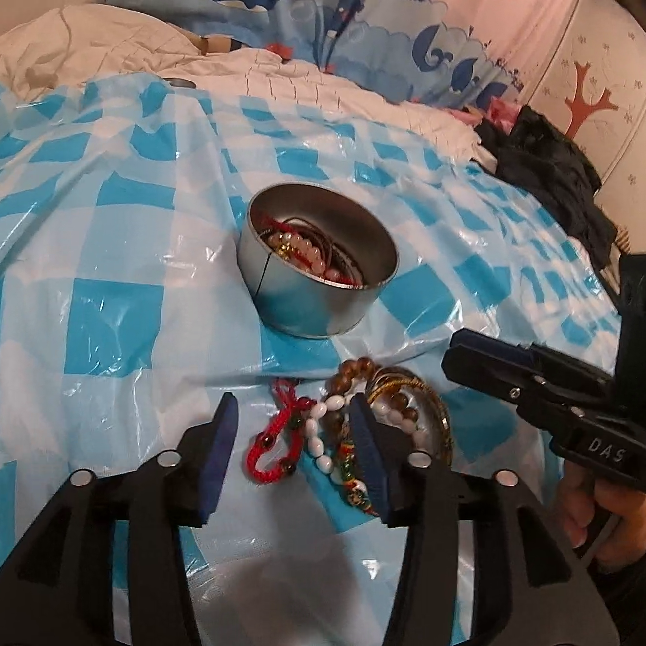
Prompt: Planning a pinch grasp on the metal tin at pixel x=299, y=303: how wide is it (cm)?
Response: 8.5 cm.

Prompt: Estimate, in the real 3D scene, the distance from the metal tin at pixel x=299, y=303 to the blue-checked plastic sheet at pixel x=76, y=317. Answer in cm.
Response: 12.6 cm.

